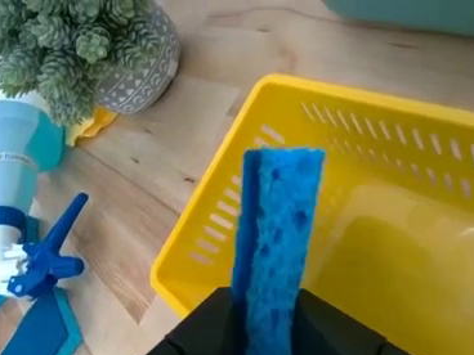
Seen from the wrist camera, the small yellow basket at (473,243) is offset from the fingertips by nine centimetres right.
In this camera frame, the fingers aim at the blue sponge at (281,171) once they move up.
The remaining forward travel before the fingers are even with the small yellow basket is six centimetres.
